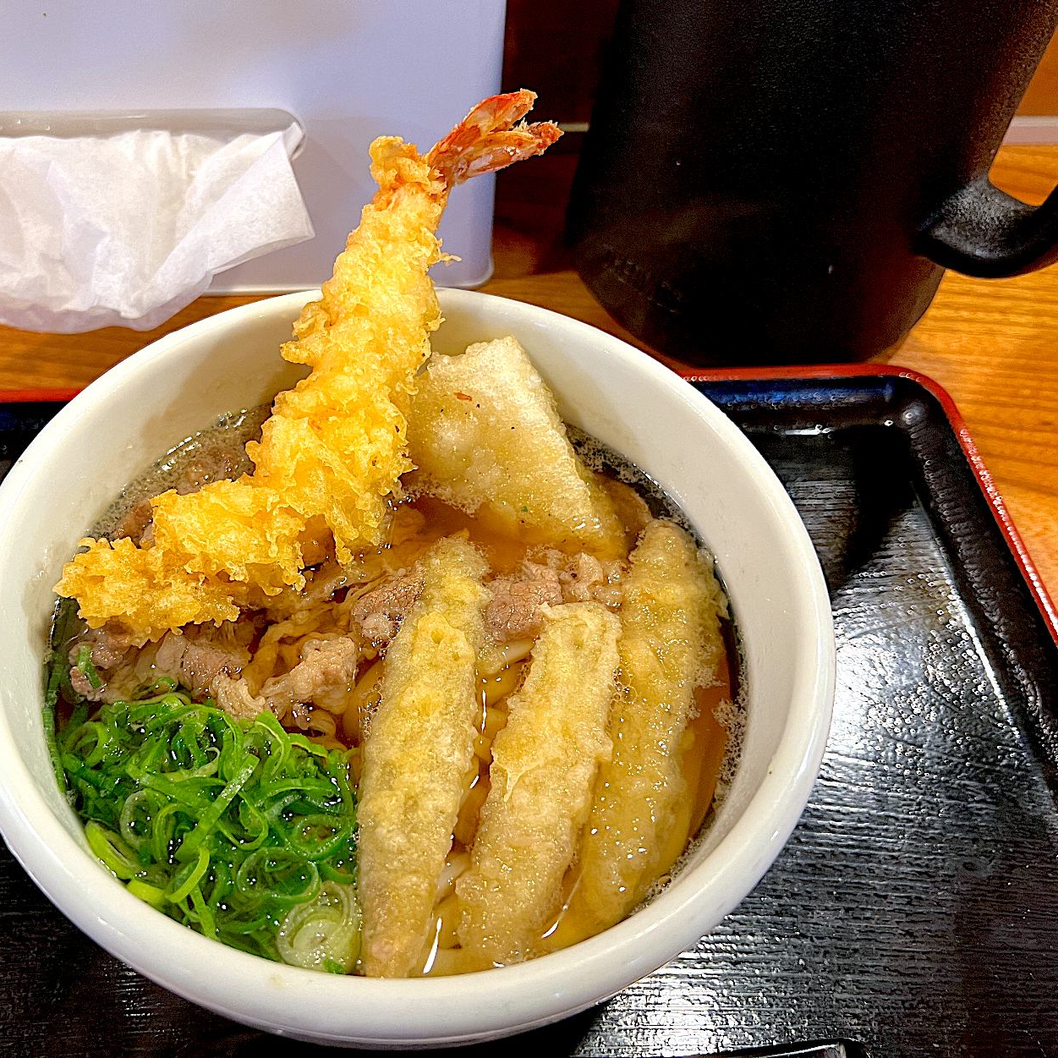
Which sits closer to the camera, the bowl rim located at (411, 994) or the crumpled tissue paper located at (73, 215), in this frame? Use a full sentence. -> For the bowl rim located at (411, 994) versus the crumpled tissue paper located at (73, 215), closer to the camera is the bowl rim.
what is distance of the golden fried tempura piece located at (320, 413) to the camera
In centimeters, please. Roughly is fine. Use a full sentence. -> The z-distance from the camera to the golden fried tempura piece located at (320, 413) is 31 cm.
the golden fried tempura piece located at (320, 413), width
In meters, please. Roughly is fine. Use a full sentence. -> The span of the golden fried tempura piece located at (320, 413) from edge to edge is 0.04 m.
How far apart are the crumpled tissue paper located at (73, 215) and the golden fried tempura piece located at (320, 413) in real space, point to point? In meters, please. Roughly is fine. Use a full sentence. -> Between the crumpled tissue paper located at (73, 215) and the golden fried tempura piece located at (320, 413), the distance is 0.13 m.
